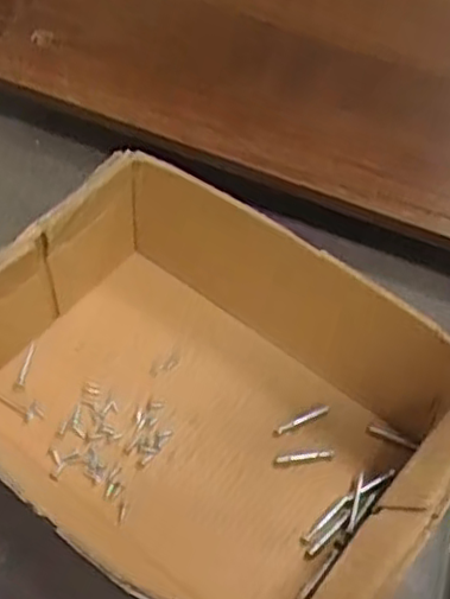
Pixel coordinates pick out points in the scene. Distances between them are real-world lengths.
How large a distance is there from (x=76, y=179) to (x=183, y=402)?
8.31 inches

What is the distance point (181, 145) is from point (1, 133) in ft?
0.51

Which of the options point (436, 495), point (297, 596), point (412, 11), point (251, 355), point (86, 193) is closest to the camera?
point (436, 495)

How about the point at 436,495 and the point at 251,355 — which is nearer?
the point at 436,495

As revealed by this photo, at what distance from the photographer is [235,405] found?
0.47 m

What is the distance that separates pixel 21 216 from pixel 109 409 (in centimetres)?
17.3

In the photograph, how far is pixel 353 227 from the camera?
560 millimetres

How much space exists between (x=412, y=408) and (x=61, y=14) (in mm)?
419

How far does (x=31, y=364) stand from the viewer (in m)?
0.48

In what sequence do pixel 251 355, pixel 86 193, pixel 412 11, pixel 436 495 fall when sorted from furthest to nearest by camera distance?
pixel 412 11 → pixel 251 355 → pixel 86 193 → pixel 436 495

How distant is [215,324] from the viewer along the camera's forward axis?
0.51 m

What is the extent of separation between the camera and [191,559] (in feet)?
1.37

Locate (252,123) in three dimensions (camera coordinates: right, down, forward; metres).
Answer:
(0.020, -0.127, 0.562)

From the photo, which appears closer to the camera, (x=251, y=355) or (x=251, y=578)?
(x=251, y=578)

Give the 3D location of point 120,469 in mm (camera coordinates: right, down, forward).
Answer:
(-59, 96, 446)

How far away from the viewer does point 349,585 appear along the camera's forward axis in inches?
13.52

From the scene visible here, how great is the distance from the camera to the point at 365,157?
0.55 metres

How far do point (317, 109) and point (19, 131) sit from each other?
0.23m

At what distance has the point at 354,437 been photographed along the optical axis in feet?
1.53

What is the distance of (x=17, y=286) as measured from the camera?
438mm

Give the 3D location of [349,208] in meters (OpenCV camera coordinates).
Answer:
(0.086, -0.063, 0.537)

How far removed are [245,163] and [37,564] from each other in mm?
292

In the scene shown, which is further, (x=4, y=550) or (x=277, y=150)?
(x=277, y=150)
